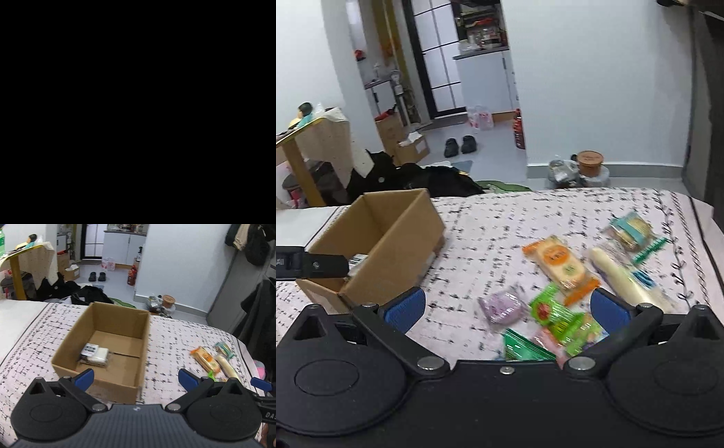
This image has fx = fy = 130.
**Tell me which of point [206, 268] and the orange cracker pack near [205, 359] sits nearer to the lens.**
That's the orange cracker pack near [205, 359].

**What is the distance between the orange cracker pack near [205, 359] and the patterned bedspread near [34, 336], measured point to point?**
It's about 0.524 m.

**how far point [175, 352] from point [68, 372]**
approx 0.284 m

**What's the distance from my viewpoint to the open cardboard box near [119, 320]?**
Its depth is about 0.340 m.

